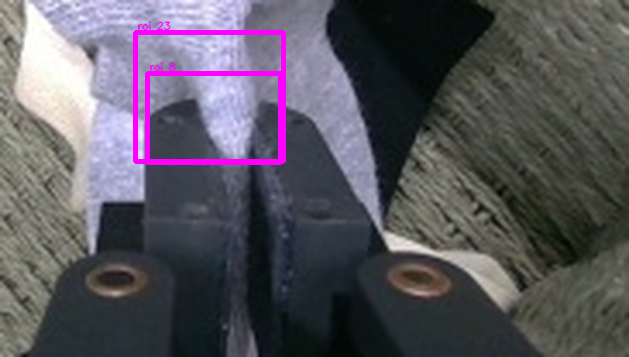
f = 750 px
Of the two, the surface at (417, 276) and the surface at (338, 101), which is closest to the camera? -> the surface at (417, 276)
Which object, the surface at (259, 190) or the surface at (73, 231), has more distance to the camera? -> the surface at (73, 231)
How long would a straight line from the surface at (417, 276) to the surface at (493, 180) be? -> approximately 19.9 centimeters
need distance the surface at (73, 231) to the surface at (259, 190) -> approximately 18.3 centimeters
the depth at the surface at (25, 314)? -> approximately 25.3 centimeters
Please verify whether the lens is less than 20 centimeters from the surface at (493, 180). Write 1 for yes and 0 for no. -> 0
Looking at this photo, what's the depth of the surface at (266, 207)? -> approximately 8.8 centimeters
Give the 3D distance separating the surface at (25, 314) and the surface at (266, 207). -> approximately 19.6 centimeters
